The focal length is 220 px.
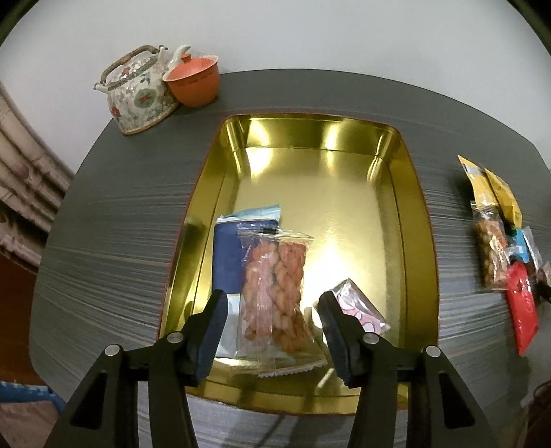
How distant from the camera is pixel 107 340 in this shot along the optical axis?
14.7 centimetres

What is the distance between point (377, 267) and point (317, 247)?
55 millimetres

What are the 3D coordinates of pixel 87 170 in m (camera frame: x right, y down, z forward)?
(-0.320, -0.098, 0.269)

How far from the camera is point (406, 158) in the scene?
165mm

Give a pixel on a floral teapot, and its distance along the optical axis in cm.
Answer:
(138, 94), 24.0 cm

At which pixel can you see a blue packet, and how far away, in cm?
(228, 260), 16.1 cm

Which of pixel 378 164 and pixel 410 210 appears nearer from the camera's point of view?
pixel 410 210

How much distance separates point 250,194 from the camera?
0.681 feet

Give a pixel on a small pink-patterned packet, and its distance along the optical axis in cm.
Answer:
(357, 307), 12.5 cm

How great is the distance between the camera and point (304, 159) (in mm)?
224

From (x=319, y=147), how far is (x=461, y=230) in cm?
18.5

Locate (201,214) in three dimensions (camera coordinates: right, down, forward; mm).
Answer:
(-59, -8, 169)

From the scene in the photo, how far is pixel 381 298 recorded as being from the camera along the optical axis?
15.6cm

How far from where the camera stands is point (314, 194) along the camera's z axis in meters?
0.20

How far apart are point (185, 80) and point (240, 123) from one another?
0.14 m

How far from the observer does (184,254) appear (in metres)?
0.15

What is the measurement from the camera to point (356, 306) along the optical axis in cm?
12.5

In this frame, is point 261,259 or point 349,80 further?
point 349,80

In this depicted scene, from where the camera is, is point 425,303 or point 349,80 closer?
point 425,303

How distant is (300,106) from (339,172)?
0.13m

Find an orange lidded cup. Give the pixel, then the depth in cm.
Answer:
[195,81], 24.9 cm
